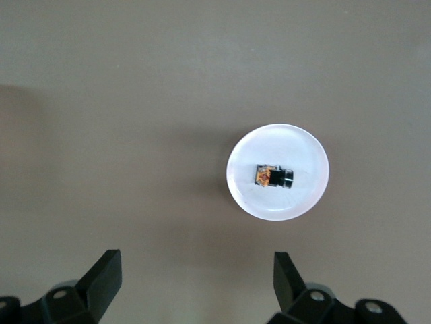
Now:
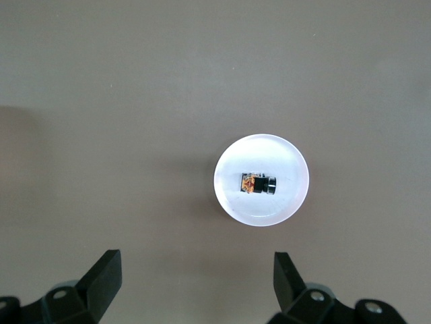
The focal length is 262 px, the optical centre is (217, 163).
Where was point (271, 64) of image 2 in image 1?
[295, 45]
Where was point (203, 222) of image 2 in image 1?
[213, 213]
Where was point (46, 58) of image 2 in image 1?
[47, 32]
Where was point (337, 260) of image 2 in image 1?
[351, 256]
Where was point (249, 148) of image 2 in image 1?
[266, 138]
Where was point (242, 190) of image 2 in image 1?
[256, 182]
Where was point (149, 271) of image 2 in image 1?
[156, 260]
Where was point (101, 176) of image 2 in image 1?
[107, 163]
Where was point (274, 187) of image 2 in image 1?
[291, 181]
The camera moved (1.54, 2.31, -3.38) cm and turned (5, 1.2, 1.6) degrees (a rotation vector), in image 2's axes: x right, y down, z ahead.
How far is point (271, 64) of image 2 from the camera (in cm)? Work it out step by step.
Same point in image 1: (295, 45)
Lens distortion: small
Corrected for the turn = (295, 45) rotated by (-5, -1.2, -1.6) degrees = (284, 70)
Shift in x = 284 - 271 = 13 px
Pixels from centre = 284 - 217 = 67 px
Depth = (focal length * move right - pixels from centre * move ahead) / shift = (262 * 1.54 - 67 * (-3.38)) / 13 = (403.48 - (-226.46)) / 13 = 629.94 / 13 = 48.5 cm
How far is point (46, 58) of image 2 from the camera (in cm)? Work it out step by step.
Same point in image 1: (47, 32)
Lens distortion: small
Corrected for the turn = (47, 32) rotated by (-5, -1.2, -1.6) degrees = (43, 63)
Shift in y = 63 - 58 = 5 px, too small to triangulate
Depth ≈ 50.5 cm
